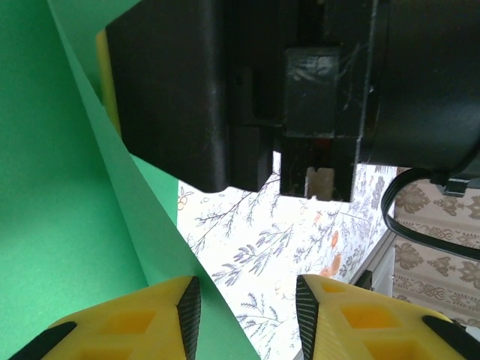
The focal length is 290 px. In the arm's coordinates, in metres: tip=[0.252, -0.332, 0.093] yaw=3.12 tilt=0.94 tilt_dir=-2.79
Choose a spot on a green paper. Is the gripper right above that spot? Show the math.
Green paper: at (69, 259)
Going straight down, the gripper lands at: (121, 237)
Offset right in the image ≈ -0.024 m
Offset up in the image ≈ -0.003 m
Image right, in the arm's axes = (cos(yaw), sin(yaw)) = (cos(3.12), sin(3.12)) = (-1.000, 0.022)
Image up, in the arm's axes = (-sin(yaw), cos(yaw)) = (-0.022, -1.000)
Move = offset right × image right + offset up × image up = -0.024 × (-1.000, 0.022) + (-0.003) × (-0.022, -1.000) = (0.024, 0.002) m
Target = tip + move = (0.252, -0.332) + (0.024, 0.002) = (0.276, -0.330) m
Distance to move = √(0.024² + 0.002²) = 0.024 m
Lined up (within 0.02 m)? 0.024 ≥ 0.02, so no
